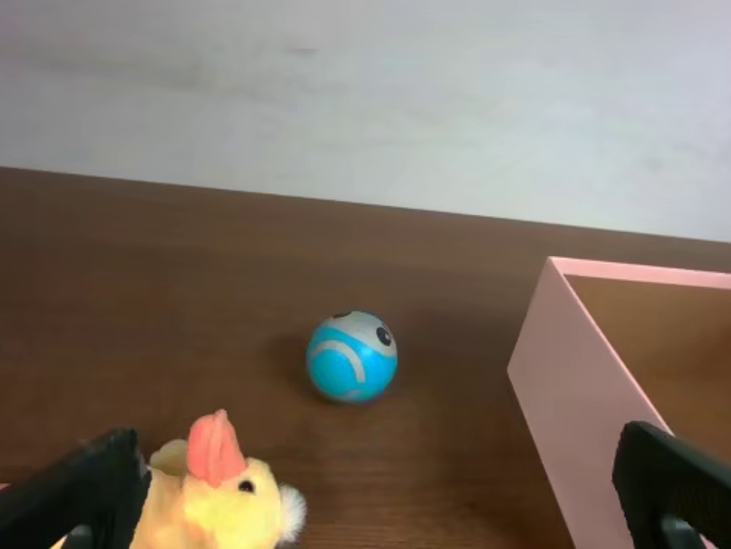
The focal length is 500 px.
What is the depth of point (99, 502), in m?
0.08
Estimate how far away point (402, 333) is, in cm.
40.3
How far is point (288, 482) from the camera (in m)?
0.27
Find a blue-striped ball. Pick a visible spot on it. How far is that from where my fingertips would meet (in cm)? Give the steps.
Where the fingertips would meet: pixel (381, 451), depth ≈ 9.5 cm
Blue-striped ball: pixel (351, 356), depth ≈ 29.8 cm
Forward = object depth − fingertip depth = 29.8 − 9.5 = 20.3 cm
Right of the fingertips ≈ -2.0 cm
Down from the fingertips ≈ 1.4 cm
Straight-line distance = √(forward² + right² + down²) = √(20.3² + (-2.0)² + 1.4²) = 20.4 cm
